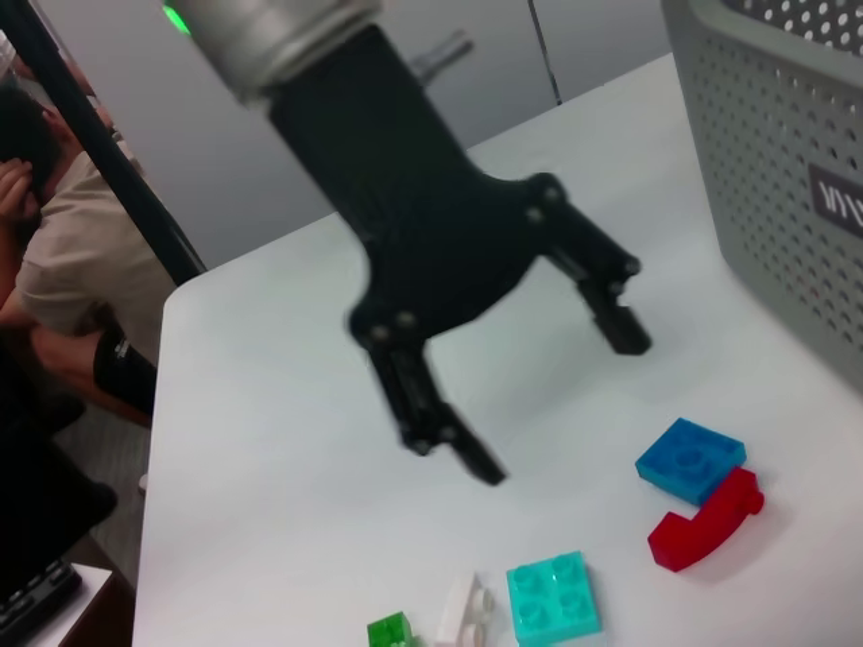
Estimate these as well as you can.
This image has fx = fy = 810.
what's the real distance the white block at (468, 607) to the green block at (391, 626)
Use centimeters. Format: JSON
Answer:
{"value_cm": 3.4}
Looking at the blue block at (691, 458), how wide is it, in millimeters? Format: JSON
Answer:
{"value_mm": 33}
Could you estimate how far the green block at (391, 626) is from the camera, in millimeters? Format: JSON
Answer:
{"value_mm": 332}
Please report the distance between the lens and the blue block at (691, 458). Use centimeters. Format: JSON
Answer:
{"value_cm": 34.5}
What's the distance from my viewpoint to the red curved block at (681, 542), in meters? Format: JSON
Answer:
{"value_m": 0.313}
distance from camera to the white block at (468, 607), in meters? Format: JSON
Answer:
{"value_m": 0.324}
